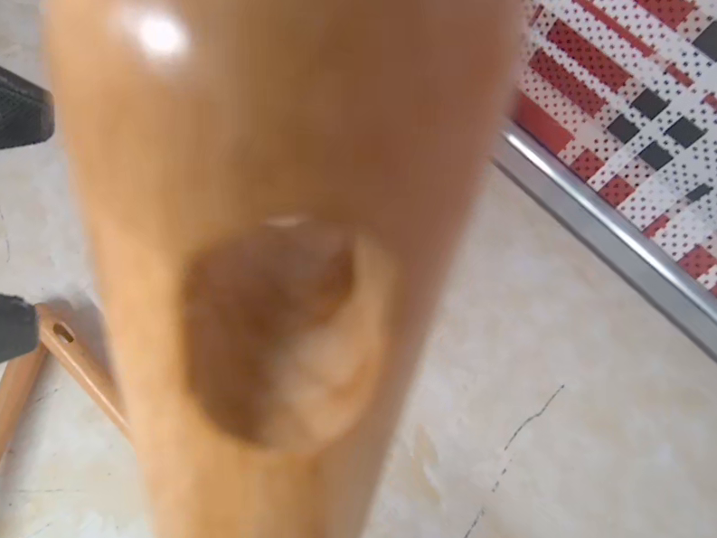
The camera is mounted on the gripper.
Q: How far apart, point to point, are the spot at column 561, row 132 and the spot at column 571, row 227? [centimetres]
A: The distance is about 8.9 cm.
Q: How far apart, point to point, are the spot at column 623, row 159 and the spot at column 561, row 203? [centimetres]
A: The distance is about 6.1 cm.
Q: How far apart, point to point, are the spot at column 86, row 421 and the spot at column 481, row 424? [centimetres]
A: The distance is about 28.0 cm.
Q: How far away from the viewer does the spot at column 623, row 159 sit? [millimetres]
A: That's 548 mm.
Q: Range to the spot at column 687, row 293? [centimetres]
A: 54.1 cm.
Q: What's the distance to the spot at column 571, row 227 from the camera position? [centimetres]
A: It's 53.2 cm away.
